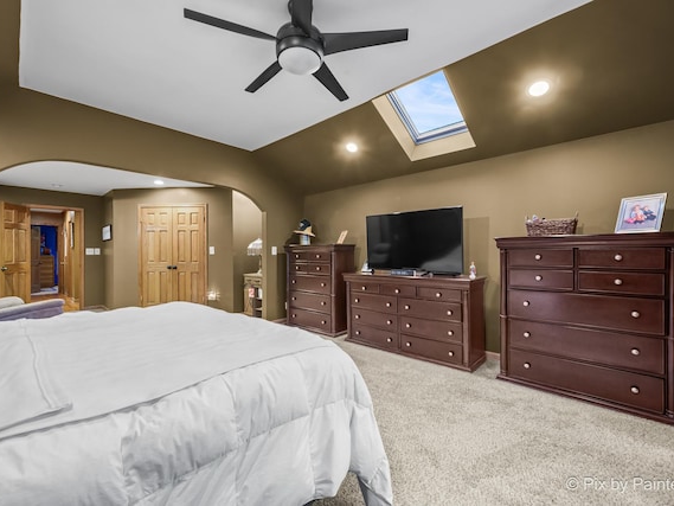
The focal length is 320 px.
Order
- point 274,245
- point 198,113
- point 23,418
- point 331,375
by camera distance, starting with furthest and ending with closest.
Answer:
1. point 274,245
2. point 198,113
3. point 331,375
4. point 23,418

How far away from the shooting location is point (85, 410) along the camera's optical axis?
0.90m

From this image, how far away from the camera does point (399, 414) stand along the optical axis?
2352 mm

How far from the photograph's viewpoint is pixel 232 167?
434 centimetres

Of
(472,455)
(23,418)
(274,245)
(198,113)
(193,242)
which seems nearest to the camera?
(23,418)

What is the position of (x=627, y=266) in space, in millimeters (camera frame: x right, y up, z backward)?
(2095, -95, -2427)

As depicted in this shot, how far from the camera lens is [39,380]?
101 centimetres

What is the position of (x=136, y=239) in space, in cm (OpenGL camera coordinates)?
(-371, 24, -583)

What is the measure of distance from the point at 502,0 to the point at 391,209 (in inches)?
102

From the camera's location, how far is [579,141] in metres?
3.09

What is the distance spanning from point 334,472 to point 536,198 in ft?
10.4

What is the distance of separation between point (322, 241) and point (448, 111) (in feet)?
8.52

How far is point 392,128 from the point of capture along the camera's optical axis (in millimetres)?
3636

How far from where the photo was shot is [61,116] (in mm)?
2936

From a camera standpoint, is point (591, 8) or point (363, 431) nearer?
point (363, 431)

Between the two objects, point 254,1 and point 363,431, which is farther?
point 254,1

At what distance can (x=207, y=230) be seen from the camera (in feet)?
19.2

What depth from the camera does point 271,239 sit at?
4.92 meters

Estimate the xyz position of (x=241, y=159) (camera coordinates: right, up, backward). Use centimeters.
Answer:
(-134, 130, -445)

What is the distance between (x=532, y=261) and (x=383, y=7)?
7.42ft

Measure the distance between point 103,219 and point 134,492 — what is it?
7241 millimetres

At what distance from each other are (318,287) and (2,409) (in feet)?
12.5

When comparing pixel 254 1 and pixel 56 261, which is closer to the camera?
pixel 254 1
